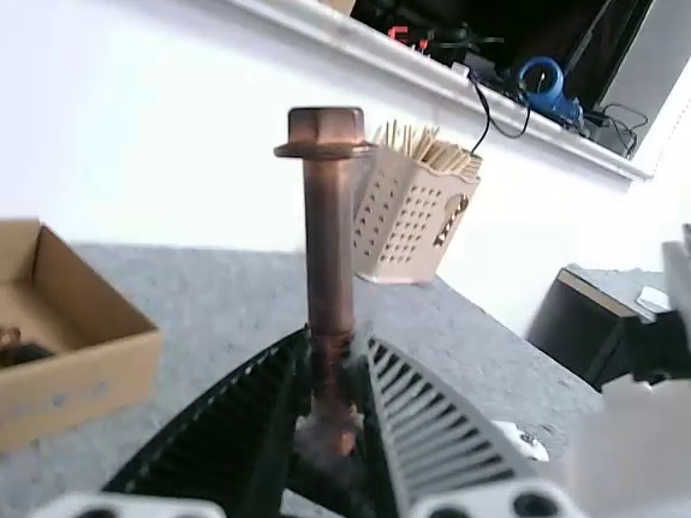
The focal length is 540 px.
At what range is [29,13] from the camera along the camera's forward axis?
0.376m

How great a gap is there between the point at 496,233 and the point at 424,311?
320 mm

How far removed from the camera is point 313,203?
101 mm

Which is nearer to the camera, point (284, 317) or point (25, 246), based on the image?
point (25, 246)

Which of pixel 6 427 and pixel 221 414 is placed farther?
pixel 6 427

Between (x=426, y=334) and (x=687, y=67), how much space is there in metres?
0.902

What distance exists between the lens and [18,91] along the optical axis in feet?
1.295

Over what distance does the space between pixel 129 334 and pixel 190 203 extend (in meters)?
0.221

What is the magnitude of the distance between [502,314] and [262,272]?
0.634 m

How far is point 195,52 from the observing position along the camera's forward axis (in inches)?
18.10

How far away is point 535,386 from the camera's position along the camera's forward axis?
1.871ft

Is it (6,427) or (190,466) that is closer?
(190,466)

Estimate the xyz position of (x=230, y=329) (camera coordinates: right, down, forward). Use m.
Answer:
(-0.095, 0.059, 0.450)

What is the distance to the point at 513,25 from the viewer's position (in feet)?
3.110

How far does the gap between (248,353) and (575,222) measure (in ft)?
2.764

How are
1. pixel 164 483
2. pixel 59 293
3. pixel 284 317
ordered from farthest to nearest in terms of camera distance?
pixel 284 317 → pixel 59 293 → pixel 164 483

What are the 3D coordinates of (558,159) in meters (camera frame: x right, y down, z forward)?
(0.354, -0.166, 0.903)

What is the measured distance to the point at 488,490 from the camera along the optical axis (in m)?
0.074

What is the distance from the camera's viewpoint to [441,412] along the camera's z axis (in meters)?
0.094

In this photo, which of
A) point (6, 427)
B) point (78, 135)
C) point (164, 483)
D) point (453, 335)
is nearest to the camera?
point (164, 483)

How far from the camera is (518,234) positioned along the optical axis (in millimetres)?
948

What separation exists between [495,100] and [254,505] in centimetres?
68.9

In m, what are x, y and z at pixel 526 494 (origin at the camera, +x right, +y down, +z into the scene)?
(0.025, 0.032, 0.073)
